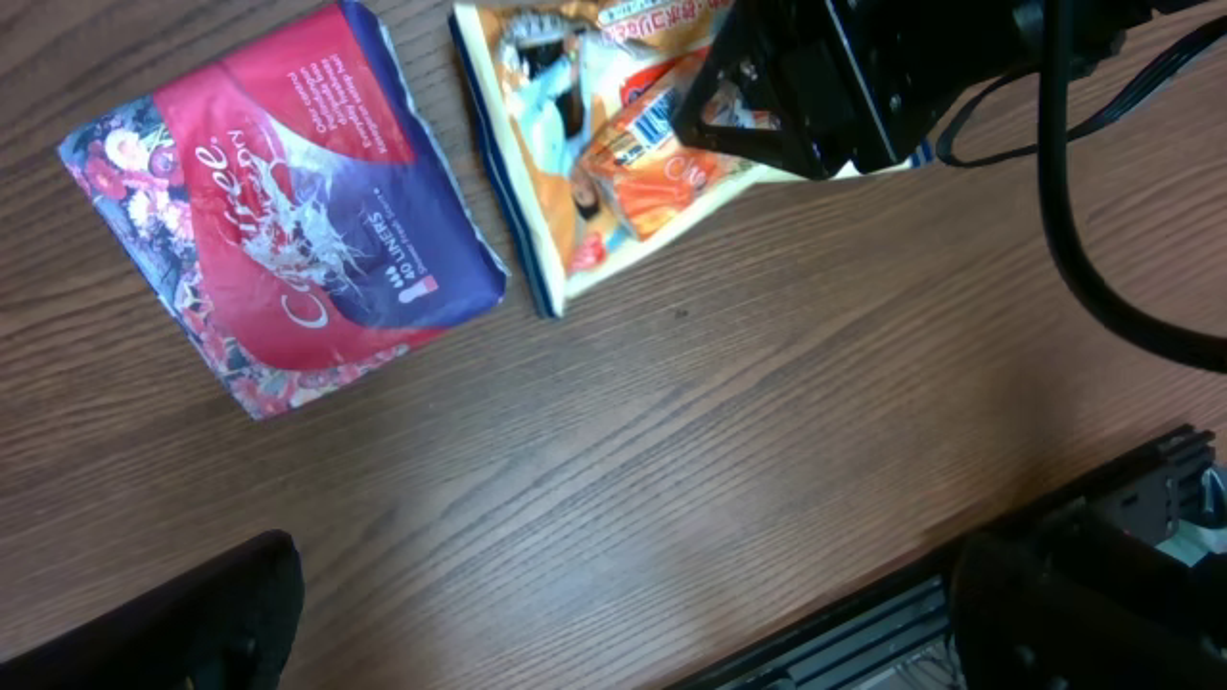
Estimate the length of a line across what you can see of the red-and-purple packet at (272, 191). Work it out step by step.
Physical size ≈ 12.7 cm
Opposite edges: (208, 65), (364, 373)
Size in pixels = sqrt((364 - 208)^2 + (373 - 65)^2) = 345 px
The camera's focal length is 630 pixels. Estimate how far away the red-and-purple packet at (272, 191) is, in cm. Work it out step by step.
Distance from the camera = focal length * physical size / size in pixels = 630 * 12.7 / 345 = 23.2 cm
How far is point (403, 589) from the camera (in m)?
0.353
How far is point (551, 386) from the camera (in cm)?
34.4
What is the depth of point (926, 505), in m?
0.439
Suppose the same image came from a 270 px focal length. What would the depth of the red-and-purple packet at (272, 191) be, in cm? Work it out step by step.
Distance from the camera = focal length * physical size / size in pixels = 270 * 12.7 / 345 = 9.9 cm
